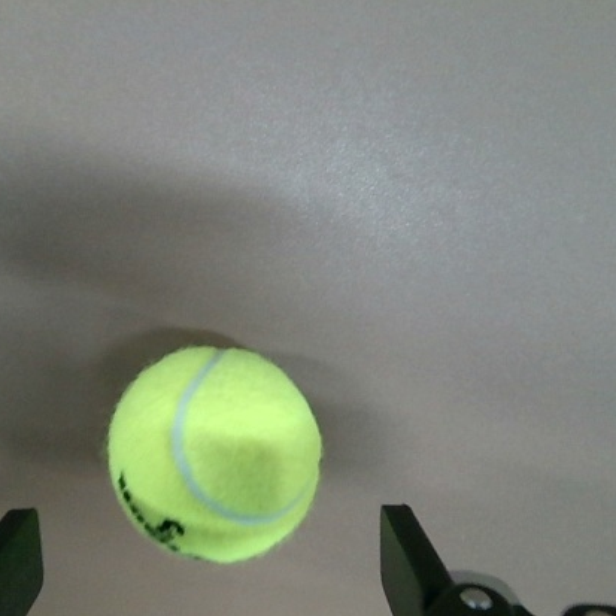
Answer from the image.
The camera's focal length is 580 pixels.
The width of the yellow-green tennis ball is 6.5 cm.
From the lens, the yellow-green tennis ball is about 15.9 cm away.
